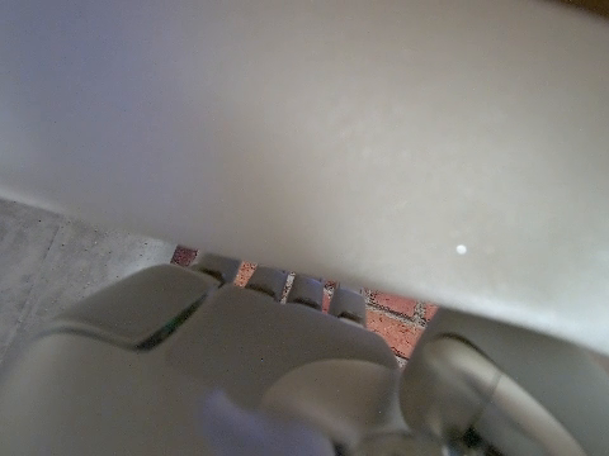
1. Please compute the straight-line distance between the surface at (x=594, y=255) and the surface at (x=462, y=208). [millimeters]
24
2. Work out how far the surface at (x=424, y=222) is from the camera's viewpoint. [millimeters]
49
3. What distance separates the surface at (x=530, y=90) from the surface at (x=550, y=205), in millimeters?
18
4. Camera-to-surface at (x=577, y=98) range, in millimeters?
41
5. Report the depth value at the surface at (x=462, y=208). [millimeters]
47
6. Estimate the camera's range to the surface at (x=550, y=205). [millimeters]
45
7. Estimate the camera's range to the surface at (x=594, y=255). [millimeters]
44
